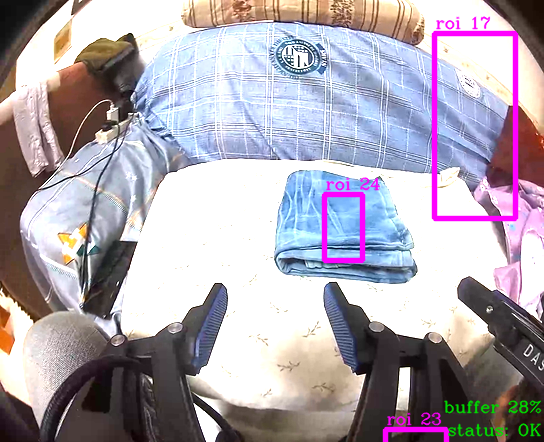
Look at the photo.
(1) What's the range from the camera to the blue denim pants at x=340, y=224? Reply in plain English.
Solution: 34.0 cm.
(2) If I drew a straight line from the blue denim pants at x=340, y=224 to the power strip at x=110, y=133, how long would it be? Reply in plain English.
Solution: That's roughly 81.2 cm.
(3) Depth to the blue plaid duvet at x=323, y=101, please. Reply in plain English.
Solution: Approximately 53.5 cm.
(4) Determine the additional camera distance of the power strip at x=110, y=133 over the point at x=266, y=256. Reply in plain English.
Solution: The gap is 16.1 cm.
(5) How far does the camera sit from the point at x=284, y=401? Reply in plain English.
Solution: The point at x=284, y=401 sits about 21.8 cm away.
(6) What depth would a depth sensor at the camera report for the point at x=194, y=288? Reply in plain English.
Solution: I'd say 33.4 cm.
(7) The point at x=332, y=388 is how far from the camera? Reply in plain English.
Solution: Somewhere near 22.5 cm.
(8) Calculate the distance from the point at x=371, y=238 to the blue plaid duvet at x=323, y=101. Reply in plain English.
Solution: Approximately 45.5 cm.
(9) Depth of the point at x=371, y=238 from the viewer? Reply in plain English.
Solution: The depth is 30.8 cm.
